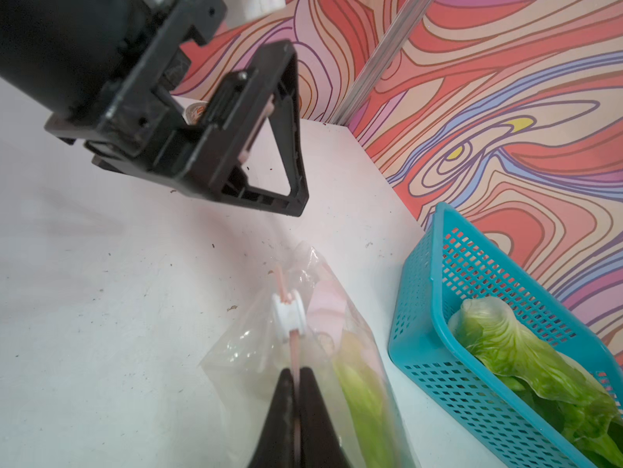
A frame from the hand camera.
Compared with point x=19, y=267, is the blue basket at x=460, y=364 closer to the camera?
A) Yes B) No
B
